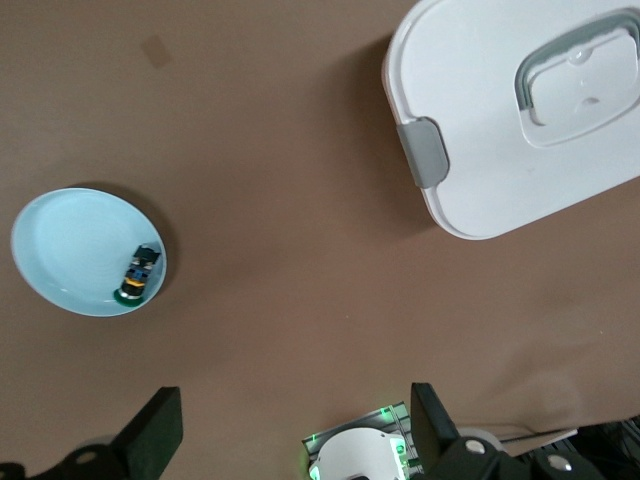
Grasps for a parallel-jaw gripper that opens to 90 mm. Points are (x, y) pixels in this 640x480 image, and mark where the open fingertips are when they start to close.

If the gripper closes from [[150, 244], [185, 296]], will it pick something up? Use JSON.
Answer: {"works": false, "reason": "slips"}

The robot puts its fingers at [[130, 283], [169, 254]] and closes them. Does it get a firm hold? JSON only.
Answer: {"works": false, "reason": "too_narrow"}

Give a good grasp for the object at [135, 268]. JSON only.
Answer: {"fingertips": [[118, 272], [156, 301]]}

